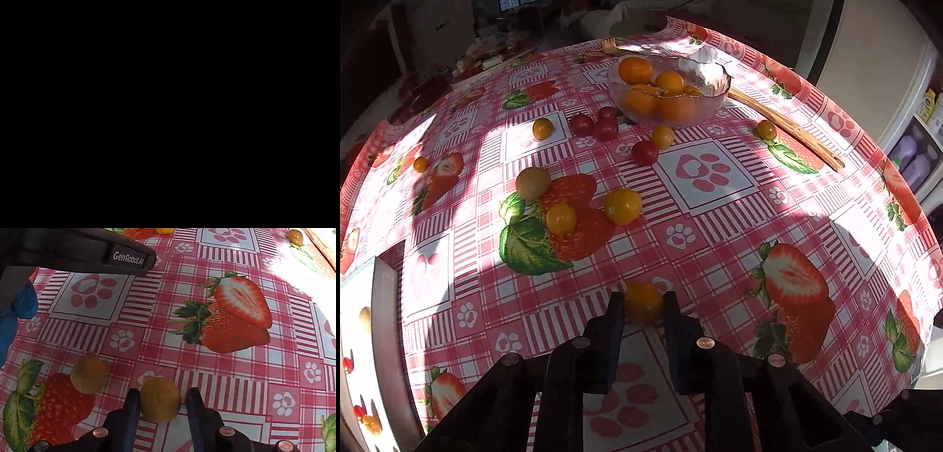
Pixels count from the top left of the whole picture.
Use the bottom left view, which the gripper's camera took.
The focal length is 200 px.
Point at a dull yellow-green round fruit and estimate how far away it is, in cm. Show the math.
Pixel: (161, 401)
Endpoints: (159, 376), (162, 423)
Span in the image = √((162 − 159)² + (423 − 376)²) = 47 px
True span ≈ 2.9 cm
Distance from the camera = focal length × true span ÷ span in the image = 200 × 2.9 ÷ 47 = 12.3 cm
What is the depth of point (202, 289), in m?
0.170
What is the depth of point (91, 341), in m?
0.152
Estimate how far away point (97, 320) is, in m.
0.161
